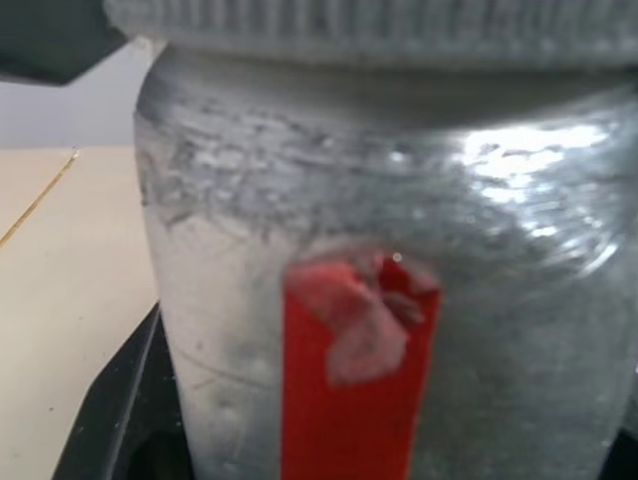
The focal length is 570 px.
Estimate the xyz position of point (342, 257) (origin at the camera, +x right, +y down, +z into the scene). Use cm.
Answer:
(0.2, 0.2, 5.7)

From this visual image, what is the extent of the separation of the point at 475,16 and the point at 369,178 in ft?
0.057

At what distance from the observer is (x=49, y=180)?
0.439m

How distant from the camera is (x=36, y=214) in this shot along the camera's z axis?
38.5cm

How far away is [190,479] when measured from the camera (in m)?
0.061

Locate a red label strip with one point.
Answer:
[349,421]

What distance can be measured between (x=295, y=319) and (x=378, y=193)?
1.5 centimetres

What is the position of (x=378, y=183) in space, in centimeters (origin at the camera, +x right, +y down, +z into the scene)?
(0.6, -0.6, 5.6)

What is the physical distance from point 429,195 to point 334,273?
12mm

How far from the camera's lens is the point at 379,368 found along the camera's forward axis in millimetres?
57

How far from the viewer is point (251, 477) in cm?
5.7

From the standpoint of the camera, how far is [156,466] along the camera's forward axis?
0.060m

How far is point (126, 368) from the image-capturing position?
2.69 inches

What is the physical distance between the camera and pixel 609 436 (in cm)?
6.2
